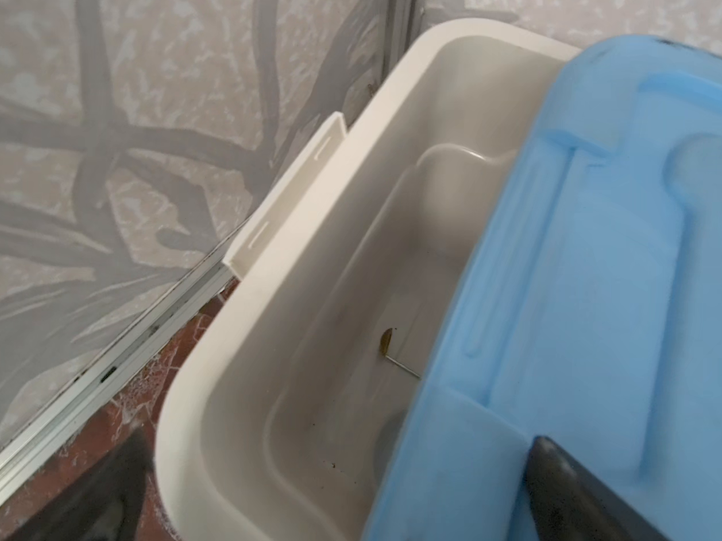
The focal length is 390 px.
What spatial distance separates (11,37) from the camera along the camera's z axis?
0.16 metres

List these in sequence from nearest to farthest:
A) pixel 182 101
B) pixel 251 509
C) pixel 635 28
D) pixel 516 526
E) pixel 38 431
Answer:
pixel 516 526 → pixel 251 509 → pixel 182 101 → pixel 635 28 → pixel 38 431

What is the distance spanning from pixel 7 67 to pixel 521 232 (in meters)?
0.24

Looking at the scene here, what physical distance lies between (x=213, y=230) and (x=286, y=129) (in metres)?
0.12

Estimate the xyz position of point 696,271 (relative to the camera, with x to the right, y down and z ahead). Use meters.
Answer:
(0.103, 0.000, 0.128)

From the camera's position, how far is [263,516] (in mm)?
117

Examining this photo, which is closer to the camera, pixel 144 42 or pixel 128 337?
pixel 144 42

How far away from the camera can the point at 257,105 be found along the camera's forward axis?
317 mm

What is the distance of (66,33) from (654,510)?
0.945 ft

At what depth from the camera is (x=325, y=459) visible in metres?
0.27

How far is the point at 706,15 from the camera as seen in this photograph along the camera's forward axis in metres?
0.26

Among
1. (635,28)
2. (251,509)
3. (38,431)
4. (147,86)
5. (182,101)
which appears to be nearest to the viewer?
(251,509)

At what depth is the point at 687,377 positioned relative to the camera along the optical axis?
0.378 ft

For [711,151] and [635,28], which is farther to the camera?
[635,28]

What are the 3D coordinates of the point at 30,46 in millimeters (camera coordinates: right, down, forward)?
(-162, -103, 171)

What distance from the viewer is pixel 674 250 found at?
130 mm

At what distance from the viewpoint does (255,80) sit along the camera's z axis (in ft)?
0.98

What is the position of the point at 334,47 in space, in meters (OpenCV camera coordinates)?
(-0.026, -0.198, 0.352)

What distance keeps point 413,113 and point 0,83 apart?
0.20 m

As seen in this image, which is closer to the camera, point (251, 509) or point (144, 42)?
point (251, 509)

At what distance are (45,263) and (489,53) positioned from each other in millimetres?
300

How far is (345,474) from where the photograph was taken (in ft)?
0.88

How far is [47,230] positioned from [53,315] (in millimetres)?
76
